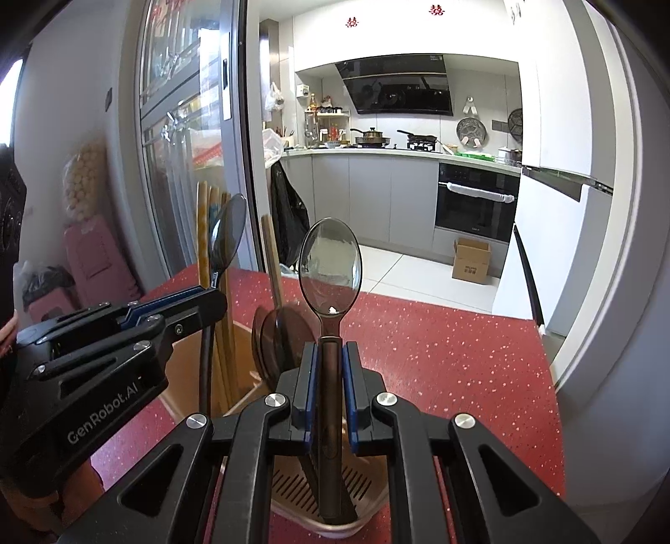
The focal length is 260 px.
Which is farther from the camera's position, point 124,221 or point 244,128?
point 124,221

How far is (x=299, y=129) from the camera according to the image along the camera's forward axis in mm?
2002

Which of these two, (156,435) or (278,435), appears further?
(156,435)

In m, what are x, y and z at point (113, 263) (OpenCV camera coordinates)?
(-1.172, -0.125, 1.042)

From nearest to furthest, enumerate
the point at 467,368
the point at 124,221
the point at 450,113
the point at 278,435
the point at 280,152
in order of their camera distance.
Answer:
1. the point at 278,435
2. the point at 467,368
3. the point at 280,152
4. the point at 124,221
5. the point at 450,113

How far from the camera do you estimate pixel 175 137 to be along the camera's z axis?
0.570m

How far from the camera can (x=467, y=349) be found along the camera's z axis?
1.011ft

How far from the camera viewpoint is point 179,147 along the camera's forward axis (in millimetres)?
586

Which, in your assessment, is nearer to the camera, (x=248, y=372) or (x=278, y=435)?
(x=278, y=435)

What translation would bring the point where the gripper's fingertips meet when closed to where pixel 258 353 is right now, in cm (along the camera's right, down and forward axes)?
(-3.8, -0.1, 0.1)

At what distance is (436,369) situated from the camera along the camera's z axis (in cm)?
28.6

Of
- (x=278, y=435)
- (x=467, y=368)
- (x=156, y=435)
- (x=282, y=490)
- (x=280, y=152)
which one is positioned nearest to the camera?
(x=278, y=435)

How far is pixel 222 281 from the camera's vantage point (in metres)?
0.161

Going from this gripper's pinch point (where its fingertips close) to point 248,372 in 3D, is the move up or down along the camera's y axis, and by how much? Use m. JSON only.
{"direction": "down", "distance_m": 0.024}

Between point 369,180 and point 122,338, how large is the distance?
75.14 inches

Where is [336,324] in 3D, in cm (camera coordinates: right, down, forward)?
(0.4, 1.9, 12.3)

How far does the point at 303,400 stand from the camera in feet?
0.259

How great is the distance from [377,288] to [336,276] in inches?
55.55

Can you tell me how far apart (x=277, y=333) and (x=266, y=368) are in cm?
2.0

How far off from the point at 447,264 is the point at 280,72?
2254 mm

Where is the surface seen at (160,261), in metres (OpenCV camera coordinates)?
(-0.759, -0.112, 0.987)

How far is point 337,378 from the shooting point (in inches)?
4.18

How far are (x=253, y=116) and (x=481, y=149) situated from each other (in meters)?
1.917

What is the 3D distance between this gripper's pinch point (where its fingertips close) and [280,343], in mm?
27

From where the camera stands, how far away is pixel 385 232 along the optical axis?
1899 mm

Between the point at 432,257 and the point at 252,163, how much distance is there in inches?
62.35

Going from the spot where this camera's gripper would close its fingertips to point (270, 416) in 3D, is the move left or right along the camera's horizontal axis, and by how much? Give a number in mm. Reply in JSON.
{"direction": "left", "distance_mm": 19}
